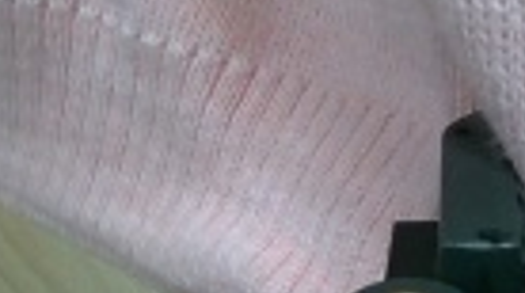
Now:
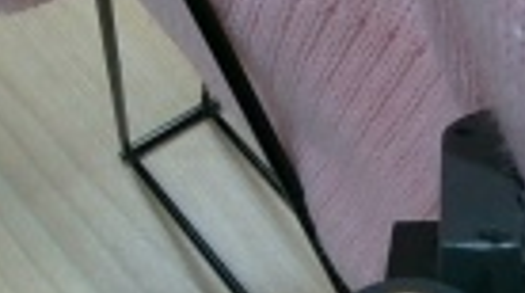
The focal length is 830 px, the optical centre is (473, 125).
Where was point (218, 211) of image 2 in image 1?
out of view
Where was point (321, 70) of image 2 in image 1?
out of view
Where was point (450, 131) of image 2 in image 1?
on the gripper
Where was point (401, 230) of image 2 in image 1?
on the gripper
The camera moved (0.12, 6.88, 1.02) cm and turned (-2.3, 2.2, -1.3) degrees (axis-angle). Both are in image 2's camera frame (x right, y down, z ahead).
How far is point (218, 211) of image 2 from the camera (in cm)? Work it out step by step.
In image 1: out of view, so can't triangulate
Depth ~ 27.8 cm
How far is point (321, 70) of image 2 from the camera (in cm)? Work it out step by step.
In image 1: out of view, so can't triangulate
Depth ~ 13.9 cm
